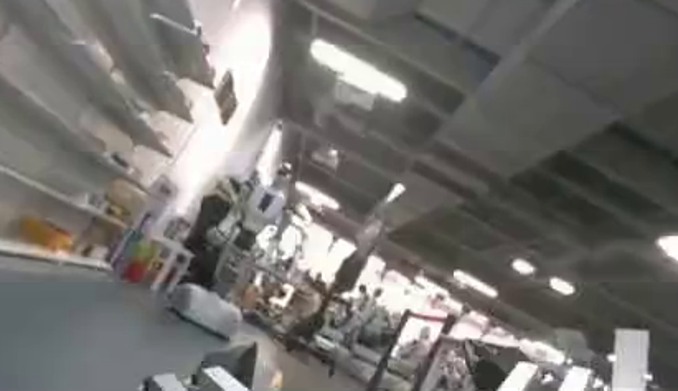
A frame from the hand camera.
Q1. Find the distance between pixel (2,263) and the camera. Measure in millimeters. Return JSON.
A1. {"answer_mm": 2582}

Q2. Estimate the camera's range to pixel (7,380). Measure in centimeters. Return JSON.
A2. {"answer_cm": 136.1}

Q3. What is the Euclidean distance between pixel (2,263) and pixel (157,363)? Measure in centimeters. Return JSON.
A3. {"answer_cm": 93.5}

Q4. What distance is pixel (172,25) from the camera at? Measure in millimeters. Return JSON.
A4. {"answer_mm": 3224}

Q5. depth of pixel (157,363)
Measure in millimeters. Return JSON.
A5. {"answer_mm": 2370}

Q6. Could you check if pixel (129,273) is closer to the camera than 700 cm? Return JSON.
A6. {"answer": true}

